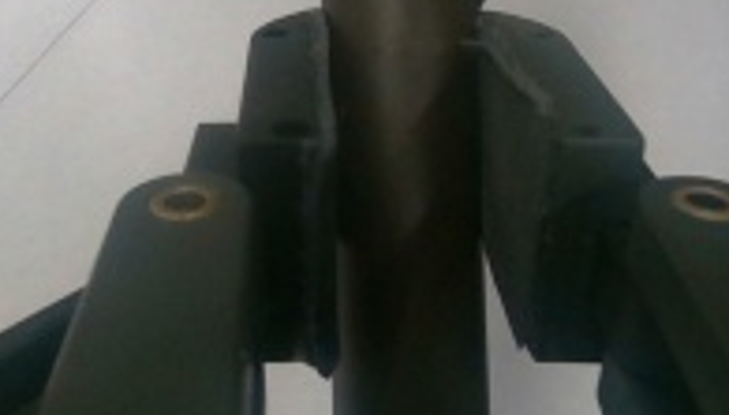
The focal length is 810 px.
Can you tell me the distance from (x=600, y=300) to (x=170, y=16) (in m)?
0.169

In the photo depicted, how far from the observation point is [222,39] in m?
0.219

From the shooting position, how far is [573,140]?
0.078 meters

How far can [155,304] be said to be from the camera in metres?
0.064

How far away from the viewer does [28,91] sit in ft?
0.689

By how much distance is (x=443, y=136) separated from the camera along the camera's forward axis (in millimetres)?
95

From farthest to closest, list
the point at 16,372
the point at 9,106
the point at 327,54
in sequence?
the point at 9,106 > the point at 327,54 > the point at 16,372

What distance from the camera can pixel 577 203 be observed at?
0.264ft

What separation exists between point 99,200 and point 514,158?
0.137 metres

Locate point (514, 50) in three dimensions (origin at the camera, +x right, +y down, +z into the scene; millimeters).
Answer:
(17, -18, 94)

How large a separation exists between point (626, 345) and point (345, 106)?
0.041m

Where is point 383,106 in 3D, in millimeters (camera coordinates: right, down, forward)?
(2, -12, 94)

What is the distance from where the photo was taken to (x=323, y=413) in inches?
7.06

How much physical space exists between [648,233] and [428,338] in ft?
0.107

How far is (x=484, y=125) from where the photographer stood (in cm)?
9.6

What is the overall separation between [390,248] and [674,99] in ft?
0.491

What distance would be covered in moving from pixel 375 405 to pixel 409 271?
0.017 metres

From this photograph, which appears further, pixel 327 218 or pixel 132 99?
pixel 132 99

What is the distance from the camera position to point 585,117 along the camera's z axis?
0.268ft

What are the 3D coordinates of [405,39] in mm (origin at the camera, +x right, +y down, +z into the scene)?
(5, -19, 92)

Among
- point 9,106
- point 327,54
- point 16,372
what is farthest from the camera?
point 9,106

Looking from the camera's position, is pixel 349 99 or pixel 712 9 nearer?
pixel 349 99
